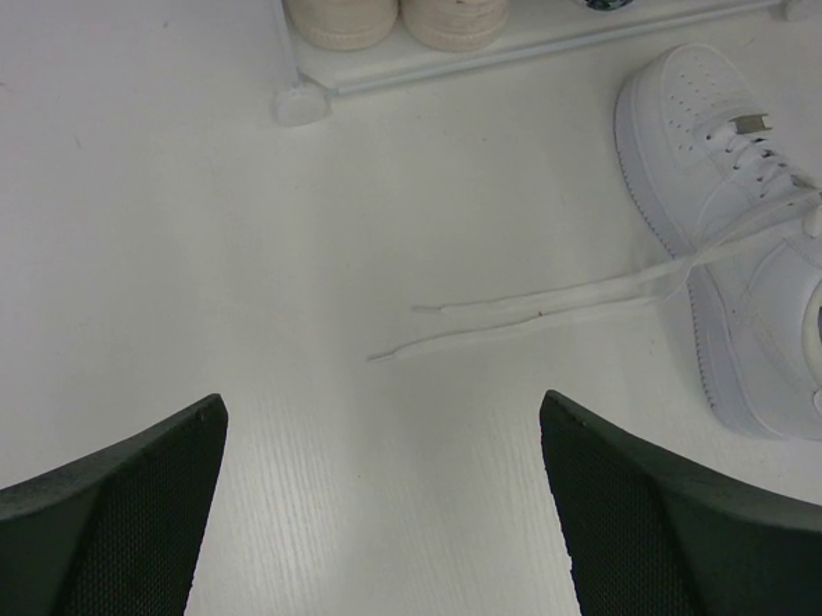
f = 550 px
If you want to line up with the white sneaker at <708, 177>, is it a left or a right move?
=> right
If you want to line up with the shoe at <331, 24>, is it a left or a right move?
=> left
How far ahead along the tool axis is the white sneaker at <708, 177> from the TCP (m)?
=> about 0.212 metres
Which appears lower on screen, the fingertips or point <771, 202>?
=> the fingertips
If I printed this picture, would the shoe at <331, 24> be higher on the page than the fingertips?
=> yes
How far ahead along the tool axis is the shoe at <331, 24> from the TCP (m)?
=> about 0.325 metres
